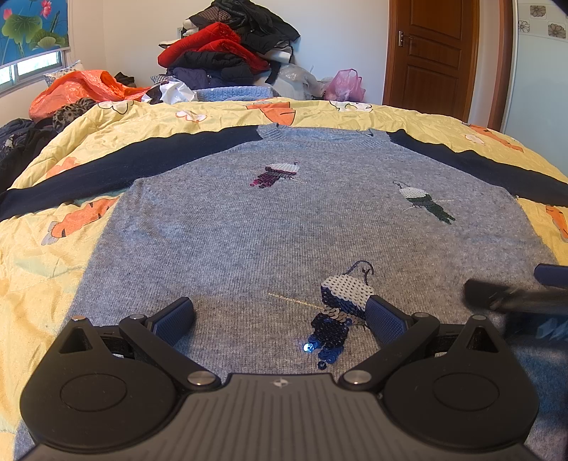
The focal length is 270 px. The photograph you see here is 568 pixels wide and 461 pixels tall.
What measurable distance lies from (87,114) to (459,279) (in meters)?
0.663

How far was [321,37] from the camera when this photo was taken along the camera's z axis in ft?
5.462

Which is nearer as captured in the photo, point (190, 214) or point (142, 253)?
point (142, 253)

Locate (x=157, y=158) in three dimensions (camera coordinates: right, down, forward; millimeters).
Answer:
(-151, -95, 292)

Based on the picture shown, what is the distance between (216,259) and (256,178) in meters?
0.115

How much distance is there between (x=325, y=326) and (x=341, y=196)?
133 millimetres

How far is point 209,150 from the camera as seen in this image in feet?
1.024

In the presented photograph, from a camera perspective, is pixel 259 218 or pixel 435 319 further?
pixel 259 218

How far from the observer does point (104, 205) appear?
22.6cm

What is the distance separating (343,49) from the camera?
171.5 cm

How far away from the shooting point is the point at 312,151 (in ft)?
1.046

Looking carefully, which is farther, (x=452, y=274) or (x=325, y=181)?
(x=325, y=181)

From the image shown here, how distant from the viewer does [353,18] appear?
152.8 centimetres

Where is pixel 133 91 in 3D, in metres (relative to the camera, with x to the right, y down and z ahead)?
(-0.483, -0.476, 0.684)

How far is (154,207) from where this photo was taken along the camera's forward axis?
214 millimetres

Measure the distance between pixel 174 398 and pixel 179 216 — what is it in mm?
172

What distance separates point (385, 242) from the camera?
182 millimetres

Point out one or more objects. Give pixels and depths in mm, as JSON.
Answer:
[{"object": "sequin bird", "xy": [341, 304], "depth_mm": 142}, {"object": "grey sweater", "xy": [284, 227], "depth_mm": 193}]
